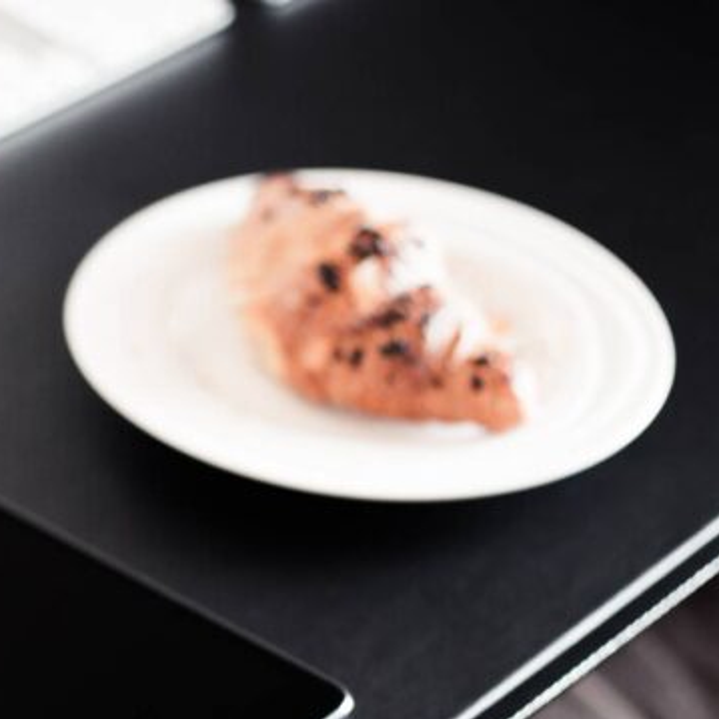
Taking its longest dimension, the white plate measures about twenty-one centimetres.
